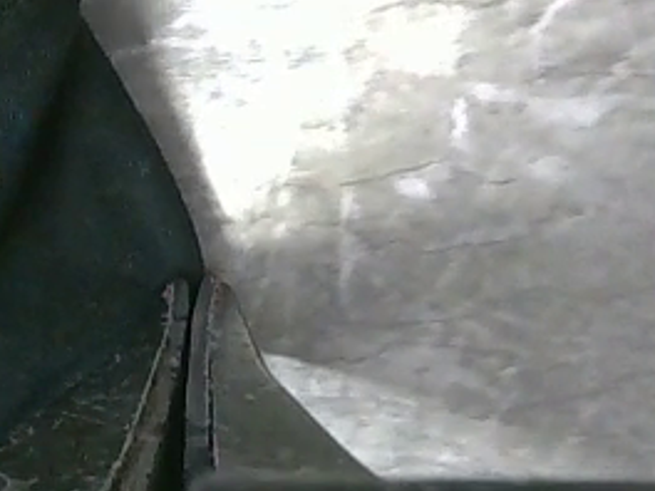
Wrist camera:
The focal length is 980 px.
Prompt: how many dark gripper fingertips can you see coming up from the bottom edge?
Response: there are two dark fingertips, side by side.

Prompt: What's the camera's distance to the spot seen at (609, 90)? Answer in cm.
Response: 12 centimetres

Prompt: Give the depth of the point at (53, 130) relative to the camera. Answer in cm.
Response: 14 centimetres

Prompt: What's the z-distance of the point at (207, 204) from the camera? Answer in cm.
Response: 14 centimetres

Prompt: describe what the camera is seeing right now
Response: a pale grey, streaky surface fills most of the view, with a patch of strong light near the top. something dark with a curved edge takes up the left side, and the gripper's fingers poke up from the bottom, close together.

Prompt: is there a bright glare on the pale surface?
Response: yes, there is

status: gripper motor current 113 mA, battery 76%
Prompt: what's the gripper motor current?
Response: 113 mA

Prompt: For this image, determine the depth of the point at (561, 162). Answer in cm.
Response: 13 centimetres

